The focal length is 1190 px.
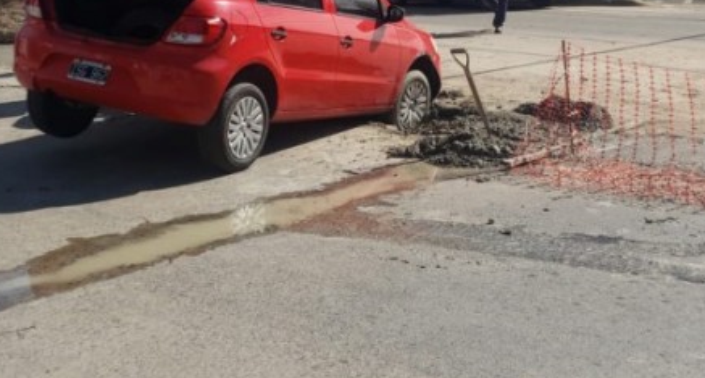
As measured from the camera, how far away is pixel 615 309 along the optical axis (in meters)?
5.78

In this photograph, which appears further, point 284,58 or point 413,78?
point 413,78

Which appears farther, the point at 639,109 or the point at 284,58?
the point at 639,109

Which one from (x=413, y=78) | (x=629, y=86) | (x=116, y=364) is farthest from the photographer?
(x=629, y=86)

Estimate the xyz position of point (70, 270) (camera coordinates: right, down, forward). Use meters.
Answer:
(-1.51, 0.44, 6.31)

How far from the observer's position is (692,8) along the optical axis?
2416 centimetres

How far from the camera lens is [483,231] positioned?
7218 millimetres

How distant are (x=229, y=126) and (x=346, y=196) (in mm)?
962

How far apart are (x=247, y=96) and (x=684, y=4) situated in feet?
62.0

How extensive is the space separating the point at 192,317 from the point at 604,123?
586 centimetres

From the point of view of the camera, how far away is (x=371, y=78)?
31.8ft

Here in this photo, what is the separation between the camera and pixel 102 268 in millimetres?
6354

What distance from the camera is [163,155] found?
9130 millimetres

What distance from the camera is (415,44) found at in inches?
404

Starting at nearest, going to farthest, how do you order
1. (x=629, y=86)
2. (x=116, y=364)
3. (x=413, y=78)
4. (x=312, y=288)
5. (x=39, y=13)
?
(x=116, y=364), (x=312, y=288), (x=39, y=13), (x=413, y=78), (x=629, y=86)

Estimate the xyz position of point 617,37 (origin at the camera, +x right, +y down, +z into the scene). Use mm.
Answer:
(3933, -2246, 17759)

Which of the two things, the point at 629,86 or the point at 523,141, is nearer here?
the point at 523,141

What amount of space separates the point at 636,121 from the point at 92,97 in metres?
5.09

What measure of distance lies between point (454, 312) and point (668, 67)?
31.3 ft

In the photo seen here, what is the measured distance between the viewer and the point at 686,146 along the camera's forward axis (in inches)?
384

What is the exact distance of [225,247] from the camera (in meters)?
6.79

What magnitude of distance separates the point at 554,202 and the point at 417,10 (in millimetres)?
15837

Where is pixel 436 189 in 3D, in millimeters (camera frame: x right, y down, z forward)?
(585, 5, 8317)
